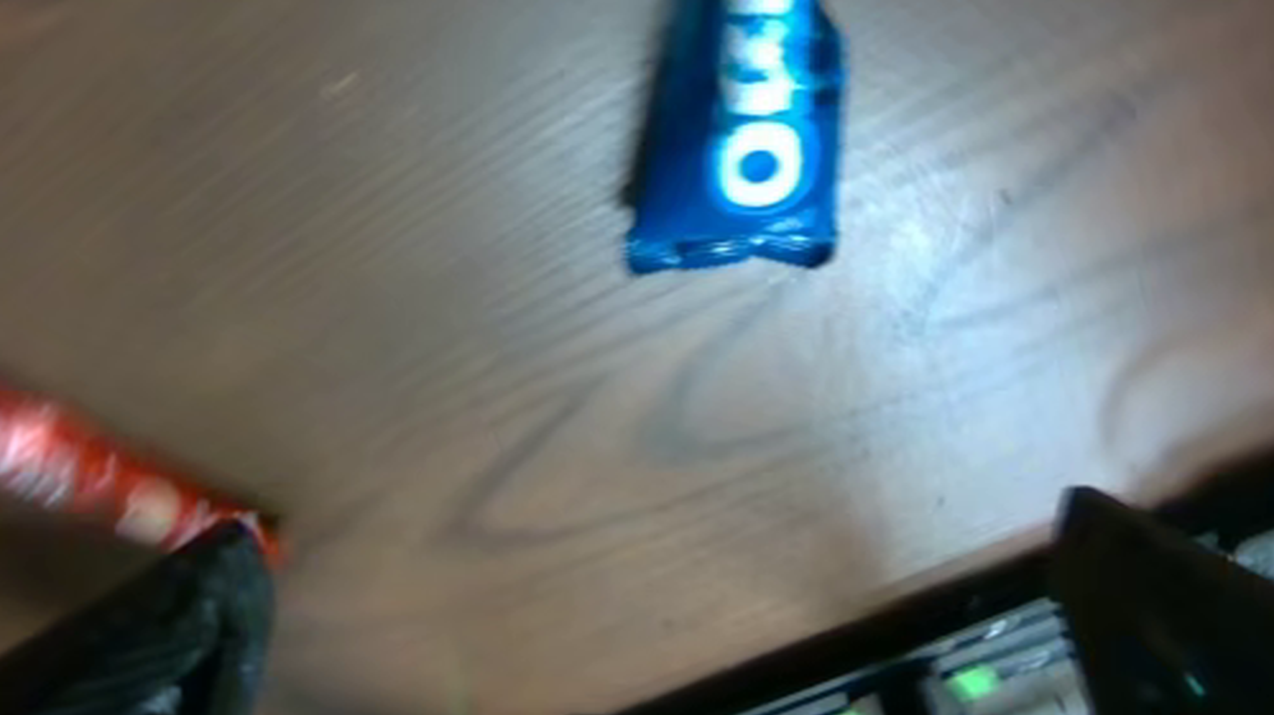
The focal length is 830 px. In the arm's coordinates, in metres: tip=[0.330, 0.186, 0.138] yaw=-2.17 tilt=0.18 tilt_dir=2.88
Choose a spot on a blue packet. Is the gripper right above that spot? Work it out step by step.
Blue packet: pixel (739, 149)
Spot straight below the gripper: (608, 81)
Error right in the picture ≈ 0.030 m
Error up in the picture ≈ -0.004 m
Picture right, in the arm's axes = (cos(yaw), sin(yaw)) = (cos(-2.17), sin(-2.17)) = (-0.564, -0.826)
Picture up, in the arm's axes = (-sin(yaw), cos(yaw)) = (0.826, -0.564)
Move = error right × picture right + error up × picture up = 0.030 × (-0.564, -0.826) + (-0.004) × (0.826, -0.564) = (-0.020, -0.023) m
New position = tip + move = (0.330, 0.186) + (-0.020, -0.023) = (0.310, 0.163) m
Length of the move = √((-0.020)² + (-0.023)²) = 0.030 m
Lined up (within 0.02 m)? 0.030 ≥ 0.02, so no
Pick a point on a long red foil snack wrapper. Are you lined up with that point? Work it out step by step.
Long red foil snack wrapper: pixel (1, 432)
Spot straight below the gripper: (608, 81)
Error right in the picture ≈ -0.203 m
Error up in the picture ≈ -0.113 m
Picture right, in the arm's axes = (cos(yaw), sin(yaw)) = (cos(-2.17), sin(-2.17)) = (-0.564, -0.826)
Picture up, in the arm's axes = (-sin(yaw), cos(yaw)) = (0.826, -0.564)
Move = error right × picture right + error up × picture up = -0.203 × (-0.564, -0.826) + (-0.113) × (0.826, -0.564) = (0.021, 0.231) m
New position = tip + move = (0.330, 0.186) + (0.021, 0.231) = (0.351, 0.417) m
Length of the move = √(0.021² + 0.231²) = 0.232 m
Lined up (within 0.02 m)? 0.232 ≥ 0.02, so no
